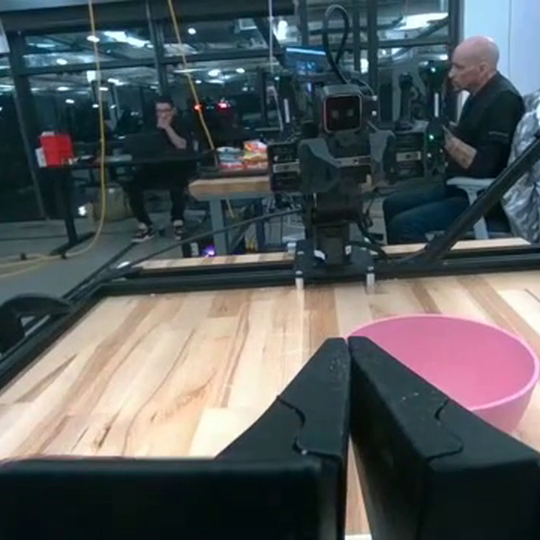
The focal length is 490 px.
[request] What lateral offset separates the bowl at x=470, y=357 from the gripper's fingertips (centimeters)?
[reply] Best guess: 12.6 cm right.
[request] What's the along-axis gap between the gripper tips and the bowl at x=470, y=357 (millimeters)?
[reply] Estimated 266 mm.
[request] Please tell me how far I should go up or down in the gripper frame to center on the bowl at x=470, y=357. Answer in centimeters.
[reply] Go 15.0 cm down.
